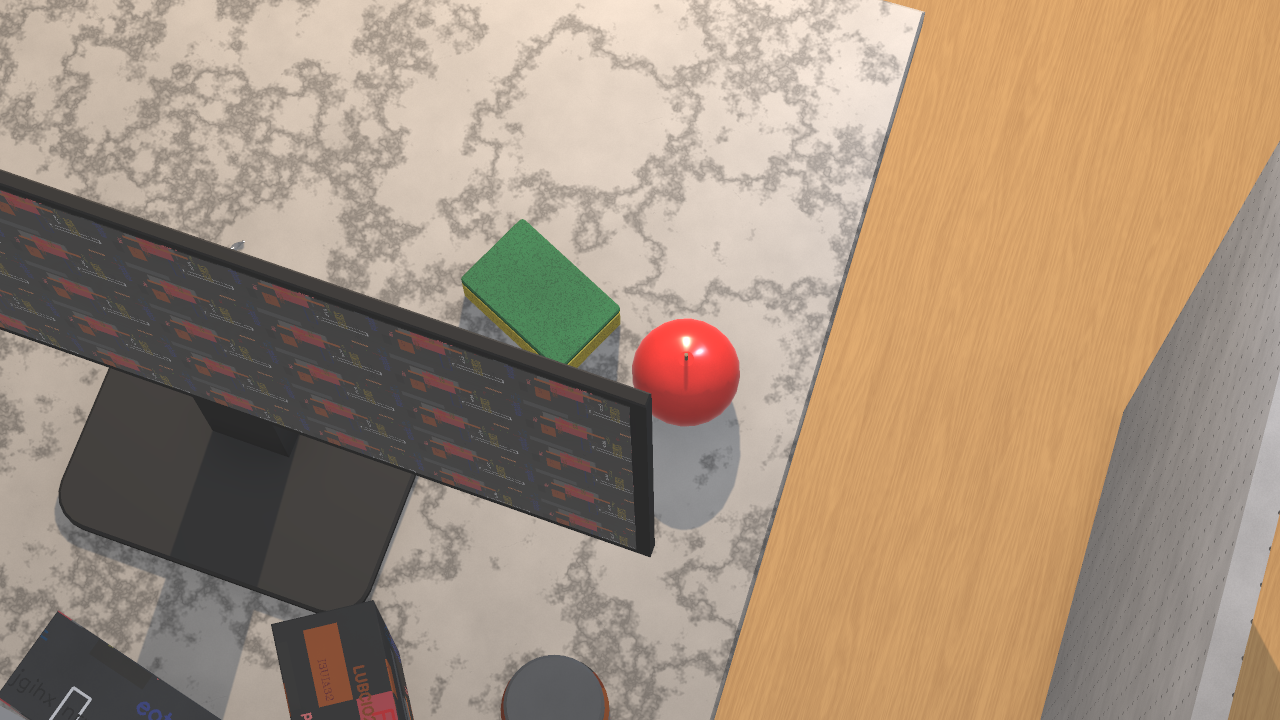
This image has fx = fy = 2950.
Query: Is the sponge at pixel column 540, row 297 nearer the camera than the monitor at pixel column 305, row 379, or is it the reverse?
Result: Between the monitor at pixel column 305, row 379 and the sponge at pixel column 540, row 297, the nearer to the camera turns out to be the monitor.
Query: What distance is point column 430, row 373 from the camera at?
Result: Seen from the camera, point column 430, row 373 lies at a depth of 1.55 m.
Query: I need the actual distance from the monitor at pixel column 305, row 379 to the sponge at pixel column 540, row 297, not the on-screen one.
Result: Taking depth into account, the monitor at pixel column 305, row 379 and the sponge at pixel column 540, row 297 are 0.32 m apart.
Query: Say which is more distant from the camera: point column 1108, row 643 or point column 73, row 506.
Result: Between point column 1108, row 643 and point column 73, row 506, the one lying at greater depth is point column 1108, row 643.
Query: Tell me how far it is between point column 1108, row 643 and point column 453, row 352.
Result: Straight-line distance, point column 1108, row 643 to point column 453, row 352: 0.95 m.
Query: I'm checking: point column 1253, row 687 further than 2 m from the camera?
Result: Yes.
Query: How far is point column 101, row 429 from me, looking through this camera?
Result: From the viewpoint of this photo, point column 101, row 429 is 1.96 m away.
